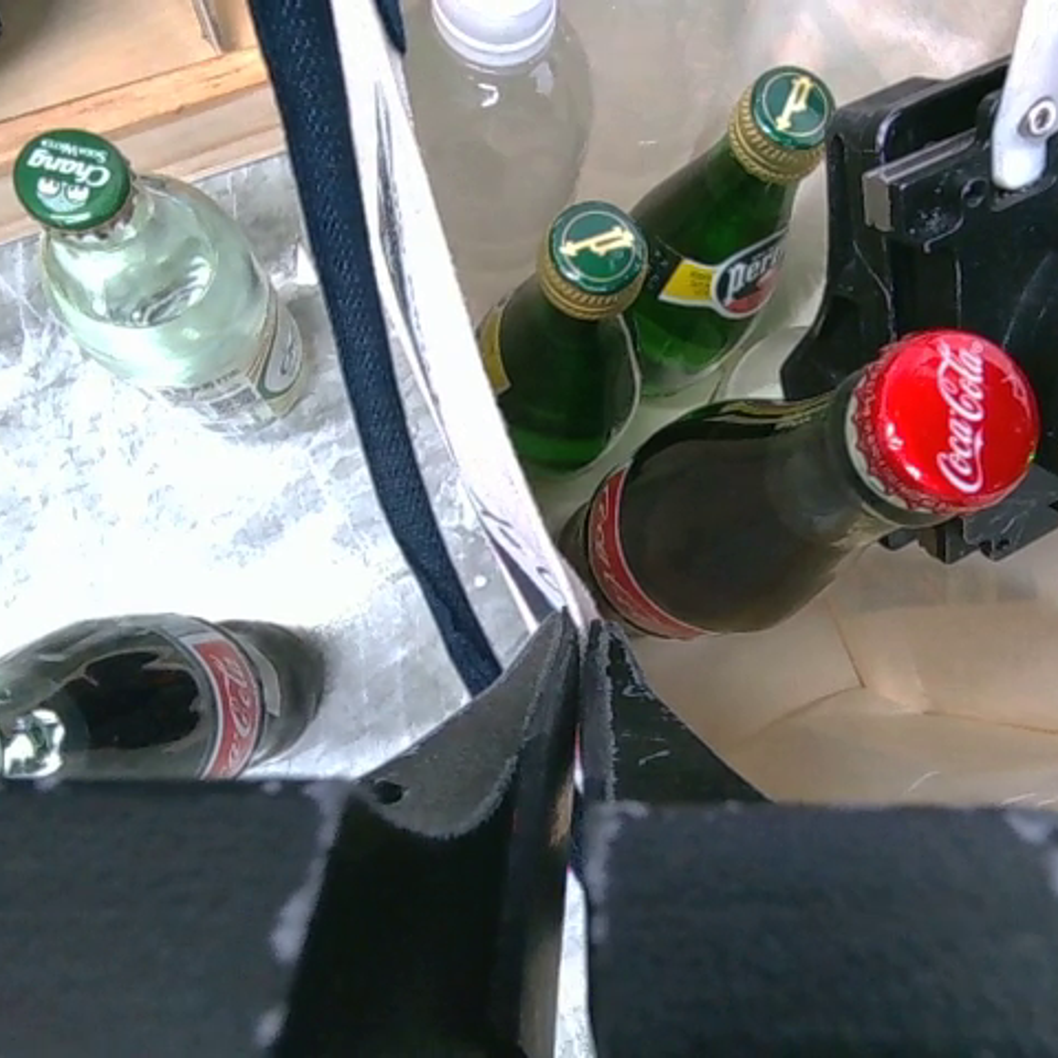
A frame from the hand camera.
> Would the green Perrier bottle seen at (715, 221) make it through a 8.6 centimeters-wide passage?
yes
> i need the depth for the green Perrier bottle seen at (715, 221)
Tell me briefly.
27.6 centimeters.
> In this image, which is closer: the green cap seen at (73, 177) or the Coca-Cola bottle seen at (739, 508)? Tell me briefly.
Going with the Coca-Cola bottle.
